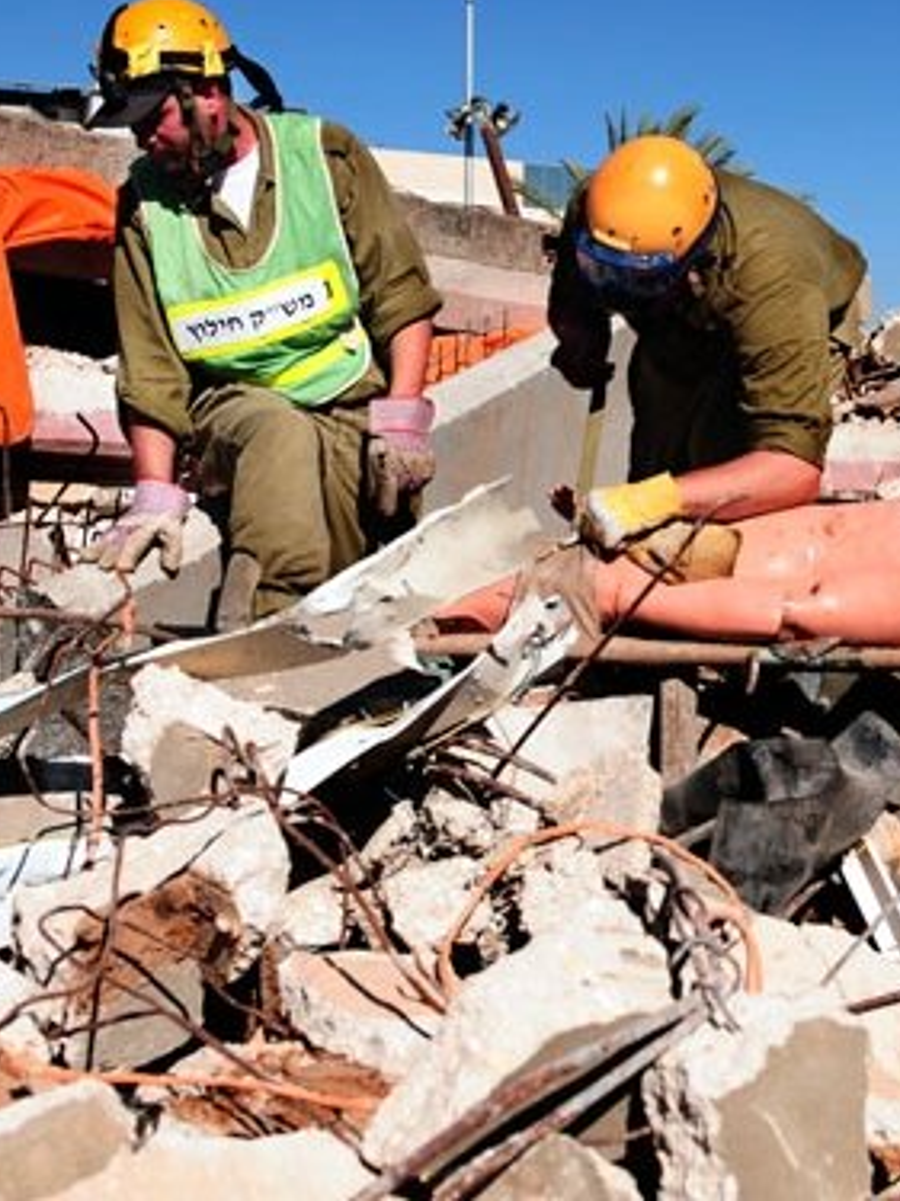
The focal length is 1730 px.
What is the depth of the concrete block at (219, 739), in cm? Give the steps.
Edges: (119, 736), (298, 736)
Real size ≈ 31.8 cm
Apparent size = 298 - 119 = 179 px
Depth = focal length × real size / apparent size = 1730 × 31.8 / 179 = 307.3 cm
